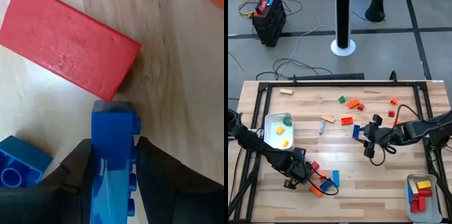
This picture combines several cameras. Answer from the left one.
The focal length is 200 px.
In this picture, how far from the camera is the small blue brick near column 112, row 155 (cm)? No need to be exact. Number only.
9
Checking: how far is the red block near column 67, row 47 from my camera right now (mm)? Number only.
86
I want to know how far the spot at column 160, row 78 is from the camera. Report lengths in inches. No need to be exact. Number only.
5
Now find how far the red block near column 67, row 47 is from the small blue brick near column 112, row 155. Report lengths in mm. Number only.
53
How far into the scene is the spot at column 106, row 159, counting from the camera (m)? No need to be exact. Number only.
0.10
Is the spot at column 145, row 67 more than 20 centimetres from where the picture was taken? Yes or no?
No
